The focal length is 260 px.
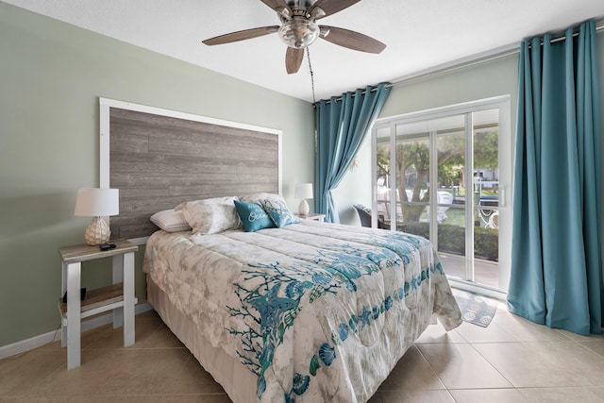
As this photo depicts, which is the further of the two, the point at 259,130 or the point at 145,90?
the point at 259,130

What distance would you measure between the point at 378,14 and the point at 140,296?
3238 mm

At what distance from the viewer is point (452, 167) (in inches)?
121

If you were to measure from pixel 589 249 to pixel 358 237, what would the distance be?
1872 millimetres

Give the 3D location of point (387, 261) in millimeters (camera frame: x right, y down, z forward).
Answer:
(521, 369, 1608)

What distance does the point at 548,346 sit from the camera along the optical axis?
1.97 metres

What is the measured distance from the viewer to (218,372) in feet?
5.03

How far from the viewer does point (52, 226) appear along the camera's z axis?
2.09 m

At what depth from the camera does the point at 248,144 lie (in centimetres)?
336

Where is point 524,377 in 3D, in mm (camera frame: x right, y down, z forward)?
(1397, 1109, 1656)

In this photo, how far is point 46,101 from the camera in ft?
6.70

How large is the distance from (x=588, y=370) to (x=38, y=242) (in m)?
3.98

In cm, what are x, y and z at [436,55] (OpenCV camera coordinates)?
(136, -148, 266)

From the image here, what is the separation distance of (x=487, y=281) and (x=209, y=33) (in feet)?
12.3

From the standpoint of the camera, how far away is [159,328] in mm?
2271

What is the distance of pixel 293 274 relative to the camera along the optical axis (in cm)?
130

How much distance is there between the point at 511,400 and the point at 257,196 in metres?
2.50

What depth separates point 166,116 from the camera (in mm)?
2670

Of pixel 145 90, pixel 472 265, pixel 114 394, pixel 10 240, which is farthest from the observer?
pixel 472 265

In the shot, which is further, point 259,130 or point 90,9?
point 259,130

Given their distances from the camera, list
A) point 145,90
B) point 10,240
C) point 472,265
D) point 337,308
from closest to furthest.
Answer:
1. point 337,308
2. point 10,240
3. point 145,90
4. point 472,265

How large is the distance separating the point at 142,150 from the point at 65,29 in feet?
3.44

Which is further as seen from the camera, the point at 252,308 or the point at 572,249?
the point at 572,249
